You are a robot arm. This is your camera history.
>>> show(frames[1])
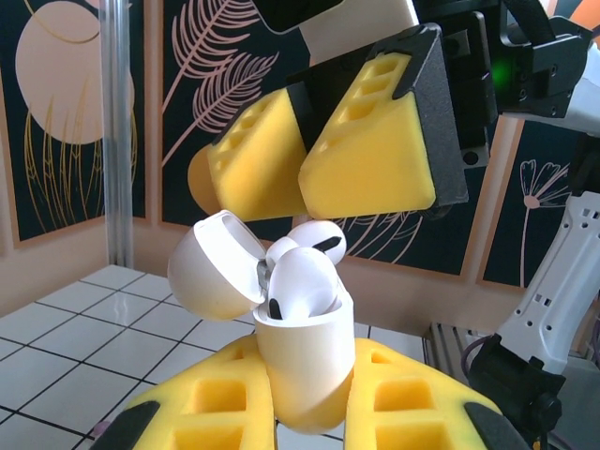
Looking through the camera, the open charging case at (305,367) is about 2.8 inches away.
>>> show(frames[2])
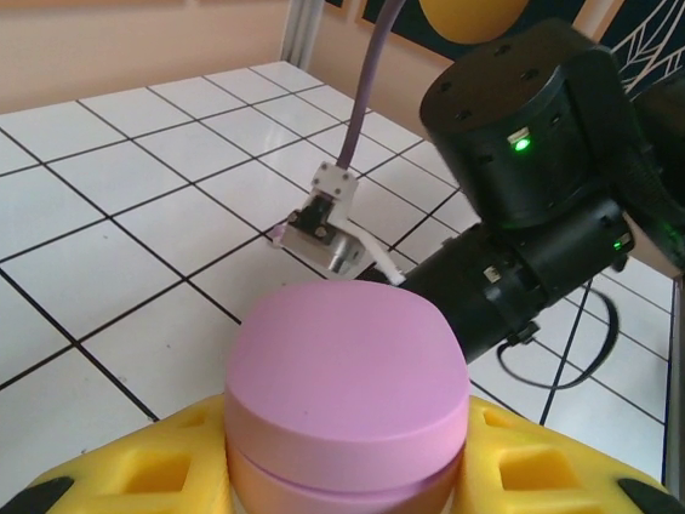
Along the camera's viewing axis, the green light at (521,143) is 7.1 inches out.
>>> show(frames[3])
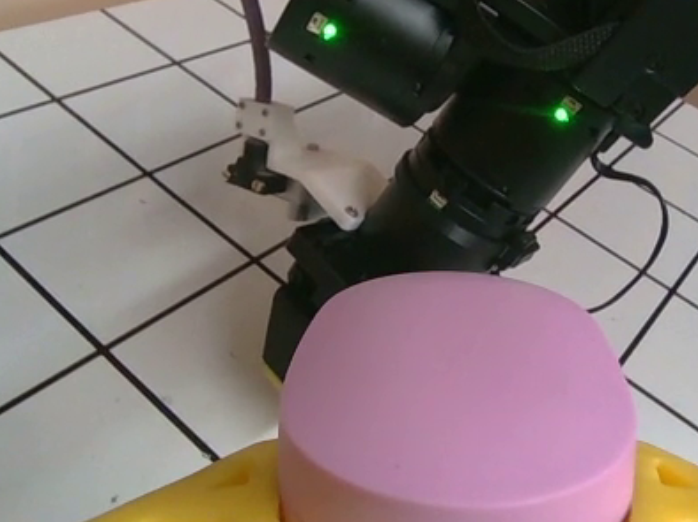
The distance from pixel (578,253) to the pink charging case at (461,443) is 17.3 inches.
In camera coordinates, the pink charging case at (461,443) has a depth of 2.6 inches.
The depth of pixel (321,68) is 9.4 inches.
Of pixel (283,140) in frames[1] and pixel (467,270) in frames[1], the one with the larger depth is pixel (467,270) in frames[1].
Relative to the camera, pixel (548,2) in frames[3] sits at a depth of 8.8 inches.
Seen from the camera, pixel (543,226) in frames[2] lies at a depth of 8.7 inches.
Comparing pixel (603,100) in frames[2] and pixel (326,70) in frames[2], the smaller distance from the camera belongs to pixel (603,100) in frames[2].
